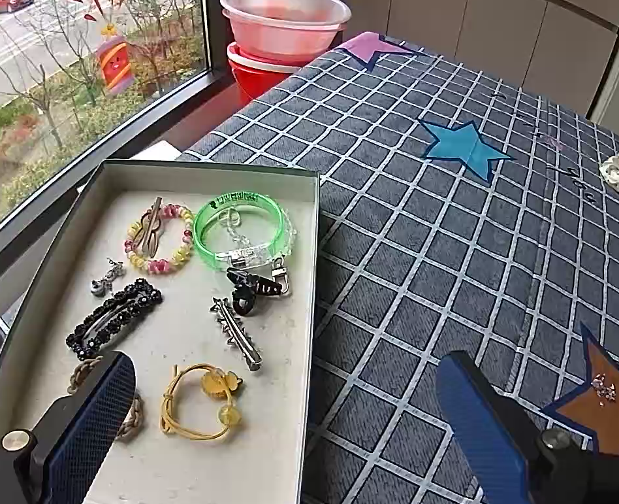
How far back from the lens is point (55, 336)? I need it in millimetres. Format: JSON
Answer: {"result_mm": 254}
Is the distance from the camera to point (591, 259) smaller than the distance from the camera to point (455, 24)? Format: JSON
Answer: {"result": true}
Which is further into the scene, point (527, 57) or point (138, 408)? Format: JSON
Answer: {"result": "point (527, 57)"}
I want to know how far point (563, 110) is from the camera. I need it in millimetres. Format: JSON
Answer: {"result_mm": 574}
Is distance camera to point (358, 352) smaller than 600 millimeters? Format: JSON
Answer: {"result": true}
